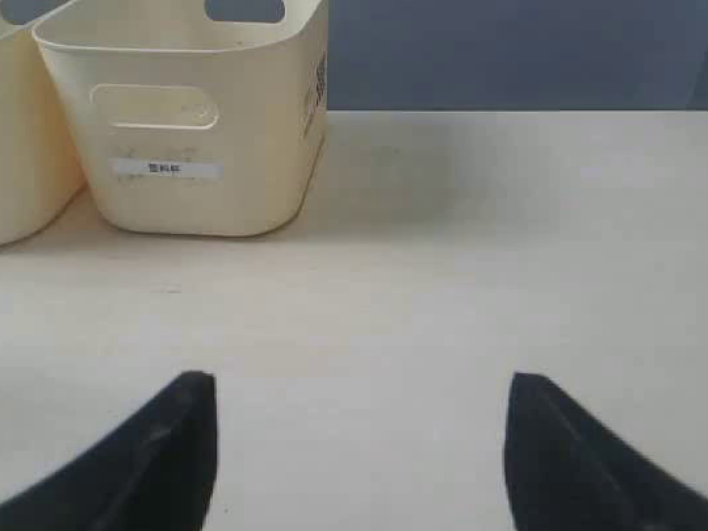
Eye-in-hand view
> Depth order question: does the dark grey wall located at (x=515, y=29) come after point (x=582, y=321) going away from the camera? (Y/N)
Y
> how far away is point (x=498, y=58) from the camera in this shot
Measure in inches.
35.4
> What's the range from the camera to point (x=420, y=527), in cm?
29.1
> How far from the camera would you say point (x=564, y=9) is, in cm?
85.8
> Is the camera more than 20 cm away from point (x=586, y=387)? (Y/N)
Y
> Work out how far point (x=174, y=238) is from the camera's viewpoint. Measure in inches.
18.9
